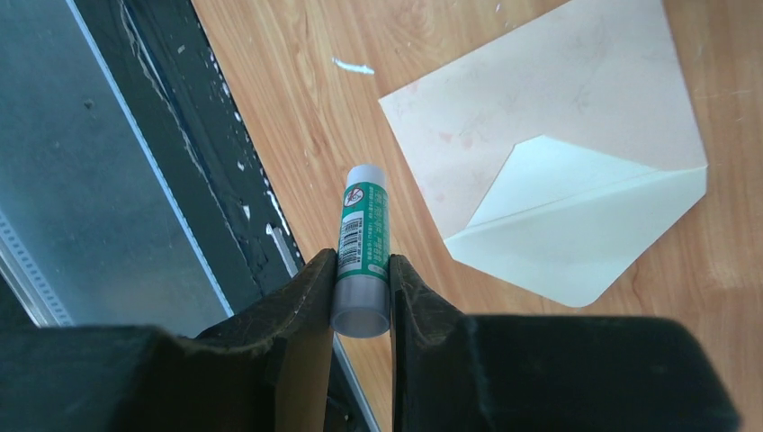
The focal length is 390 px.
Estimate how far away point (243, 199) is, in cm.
35.2
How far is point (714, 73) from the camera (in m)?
0.195
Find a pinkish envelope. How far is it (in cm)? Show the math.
Pixel: (547, 132)
Endpoints: (507, 34), (627, 266)
Size in pixels = √((627 - 507)² + (266 - 34)²) = 261 px
True size ≈ 16.4 cm
Depth = focal length × true size / size in pixels = 390 × 16.4 / 261 = 24.5 cm
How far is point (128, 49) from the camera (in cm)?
33.4
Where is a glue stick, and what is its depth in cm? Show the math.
Pixel: (361, 292)
Endpoints: (338, 251), (388, 251)
Size in pixels = 388 - 338 = 50 px
True size ≈ 1.7 cm
Depth = focal length × true size / size in pixels = 390 × 1.7 / 50 = 13.3 cm
